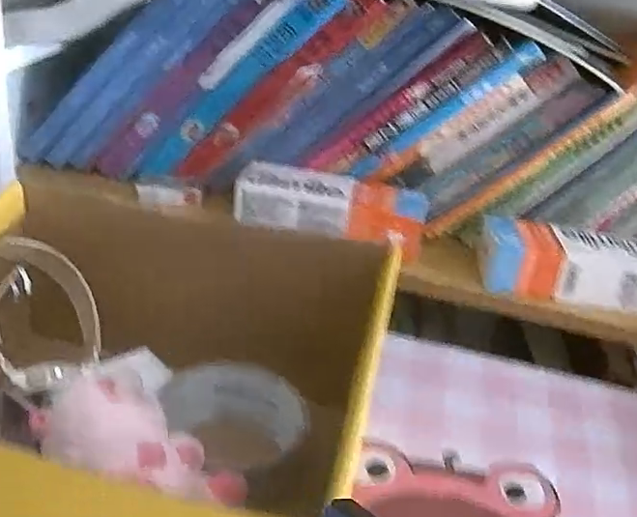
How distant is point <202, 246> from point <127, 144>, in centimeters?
About 23.4 centimeters, straight-line.
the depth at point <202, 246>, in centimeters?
Roughly 41.8 centimeters.
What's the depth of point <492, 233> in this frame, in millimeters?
I'd estimate 534 millimeters.
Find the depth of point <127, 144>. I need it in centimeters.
61.0 centimeters or so.
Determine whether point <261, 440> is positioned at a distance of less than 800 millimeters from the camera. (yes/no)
Yes.
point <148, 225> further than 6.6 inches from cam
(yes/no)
Yes.
